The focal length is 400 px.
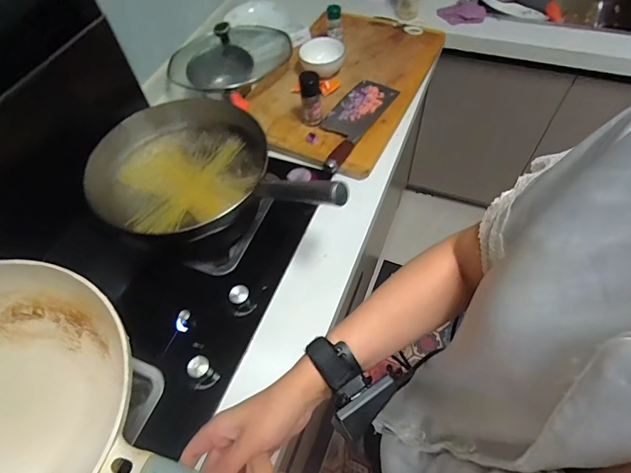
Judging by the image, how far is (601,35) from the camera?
3.200 feet

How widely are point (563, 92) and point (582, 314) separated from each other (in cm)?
123.2

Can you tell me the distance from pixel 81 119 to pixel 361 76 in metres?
0.620

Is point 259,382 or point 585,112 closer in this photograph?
point 259,382

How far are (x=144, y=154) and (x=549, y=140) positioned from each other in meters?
1.305

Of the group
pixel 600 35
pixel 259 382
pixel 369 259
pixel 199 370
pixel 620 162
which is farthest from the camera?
pixel 369 259

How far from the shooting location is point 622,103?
1.201 m

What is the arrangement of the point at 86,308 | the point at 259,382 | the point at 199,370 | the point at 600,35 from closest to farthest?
the point at 86,308 → the point at 199,370 → the point at 259,382 → the point at 600,35

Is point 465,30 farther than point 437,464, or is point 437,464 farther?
point 465,30

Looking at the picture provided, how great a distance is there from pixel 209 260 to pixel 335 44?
0.581 meters

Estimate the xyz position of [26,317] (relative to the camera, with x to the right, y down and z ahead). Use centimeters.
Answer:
(-35.2, 9.9, 48.2)

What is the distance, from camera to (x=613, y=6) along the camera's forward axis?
1.137 metres

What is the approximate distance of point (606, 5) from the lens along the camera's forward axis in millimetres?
1137

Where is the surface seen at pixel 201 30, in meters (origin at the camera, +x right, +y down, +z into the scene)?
(-0.276, -0.499, 0.958)

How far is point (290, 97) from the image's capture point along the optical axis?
938 mm

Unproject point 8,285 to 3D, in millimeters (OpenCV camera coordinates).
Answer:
(-357, 57, 460)

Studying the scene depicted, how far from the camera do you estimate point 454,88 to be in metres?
1.216

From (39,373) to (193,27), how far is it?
85.6 cm

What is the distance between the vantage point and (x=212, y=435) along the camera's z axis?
14.01 inches

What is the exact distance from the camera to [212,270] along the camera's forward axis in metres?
0.729

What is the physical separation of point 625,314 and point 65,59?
89.6cm

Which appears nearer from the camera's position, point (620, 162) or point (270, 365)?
point (620, 162)

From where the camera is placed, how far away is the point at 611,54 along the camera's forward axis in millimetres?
970
